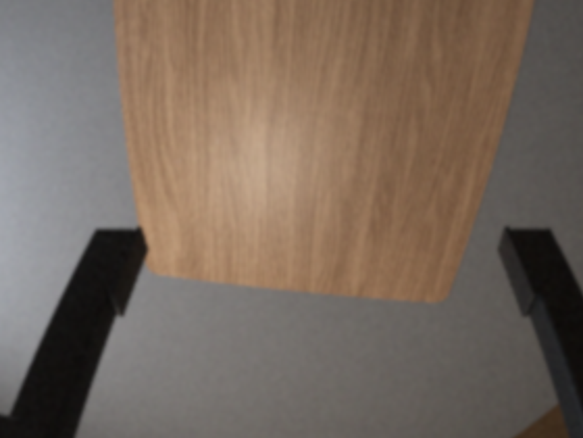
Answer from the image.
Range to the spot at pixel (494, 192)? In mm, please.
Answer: It's 312 millimeters away.
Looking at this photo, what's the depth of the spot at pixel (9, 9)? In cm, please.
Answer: Depth: 26.2 centimeters.
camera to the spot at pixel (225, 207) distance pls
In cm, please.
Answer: Its depth is about 34.2 centimeters.
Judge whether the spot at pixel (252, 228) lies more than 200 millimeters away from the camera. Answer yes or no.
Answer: Yes
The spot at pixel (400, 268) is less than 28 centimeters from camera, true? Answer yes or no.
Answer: No
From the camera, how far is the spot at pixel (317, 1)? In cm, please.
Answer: That's 24.9 centimeters.
